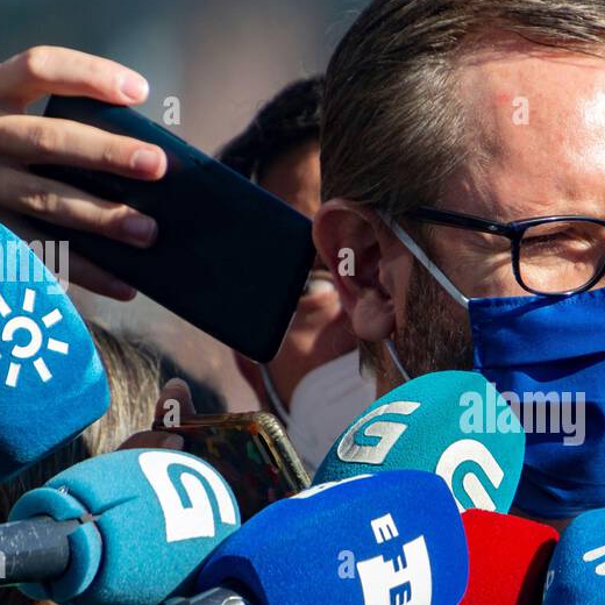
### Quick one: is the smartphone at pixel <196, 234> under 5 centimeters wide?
No.

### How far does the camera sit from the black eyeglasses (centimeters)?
The depth is 107.7 centimeters.

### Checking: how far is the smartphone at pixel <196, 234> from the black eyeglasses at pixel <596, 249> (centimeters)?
Close to 17.7 centimeters.

